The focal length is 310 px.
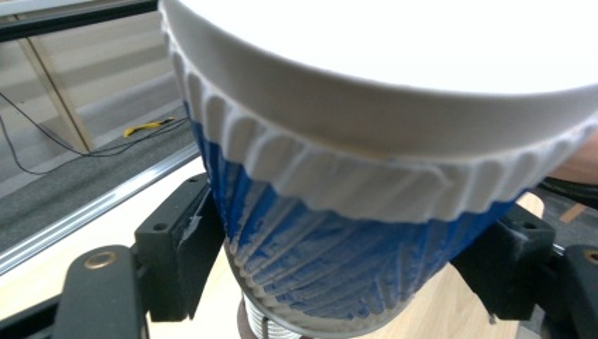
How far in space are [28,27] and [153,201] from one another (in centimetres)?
78.4

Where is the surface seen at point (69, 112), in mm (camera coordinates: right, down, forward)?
(-1077, -270, 1423)

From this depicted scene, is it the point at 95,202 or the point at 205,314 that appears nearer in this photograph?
the point at 205,314

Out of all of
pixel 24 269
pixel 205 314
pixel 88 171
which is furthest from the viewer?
pixel 88 171

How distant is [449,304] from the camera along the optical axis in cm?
43.2

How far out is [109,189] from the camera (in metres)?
1.387

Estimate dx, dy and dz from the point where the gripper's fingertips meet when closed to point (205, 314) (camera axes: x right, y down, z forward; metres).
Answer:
(-0.135, 0.184, 0.291)

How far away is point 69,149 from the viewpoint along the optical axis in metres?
1.501

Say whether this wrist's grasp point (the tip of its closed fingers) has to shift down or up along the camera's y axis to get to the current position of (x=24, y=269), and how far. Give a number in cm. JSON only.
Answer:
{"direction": "down", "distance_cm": 13.4}

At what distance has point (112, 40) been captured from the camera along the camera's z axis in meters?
1.450

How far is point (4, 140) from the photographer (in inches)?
50.21

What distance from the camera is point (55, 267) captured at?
439 millimetres

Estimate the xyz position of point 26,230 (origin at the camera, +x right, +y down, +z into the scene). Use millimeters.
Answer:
(-1083, 242, 1203)

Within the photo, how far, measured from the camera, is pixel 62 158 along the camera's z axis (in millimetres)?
1486

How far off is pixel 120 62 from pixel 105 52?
87 millimetres

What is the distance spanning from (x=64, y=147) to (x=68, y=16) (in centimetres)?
77.2

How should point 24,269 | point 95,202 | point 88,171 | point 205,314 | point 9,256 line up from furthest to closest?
point 88,171
point 95,202
point 9,256
point 24,269
point 205,314

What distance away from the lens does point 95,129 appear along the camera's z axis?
5.170 ft

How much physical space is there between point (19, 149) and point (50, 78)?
1.118 ft

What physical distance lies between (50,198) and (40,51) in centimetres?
61.5

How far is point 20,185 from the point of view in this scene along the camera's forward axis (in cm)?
136.2

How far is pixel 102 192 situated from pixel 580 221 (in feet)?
7.373

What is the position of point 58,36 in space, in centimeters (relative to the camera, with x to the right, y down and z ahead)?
(-100.7, -55.9, 126.9)

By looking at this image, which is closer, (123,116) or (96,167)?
(96,167)

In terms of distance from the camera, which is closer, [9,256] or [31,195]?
[9,256]

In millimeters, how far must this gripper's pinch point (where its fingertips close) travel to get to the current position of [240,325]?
344
